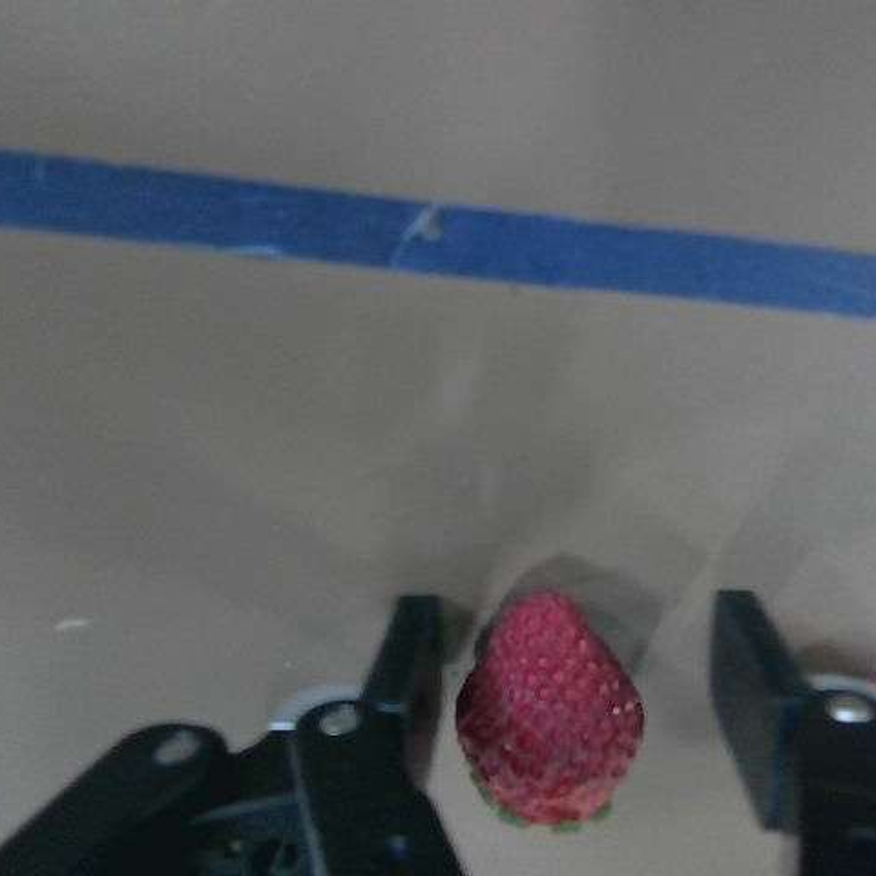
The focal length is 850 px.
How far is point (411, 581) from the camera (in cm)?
14.4
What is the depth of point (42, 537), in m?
0.130
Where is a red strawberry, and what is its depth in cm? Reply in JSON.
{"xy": [548, 707], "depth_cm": 13.5}
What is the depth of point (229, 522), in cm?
13.2
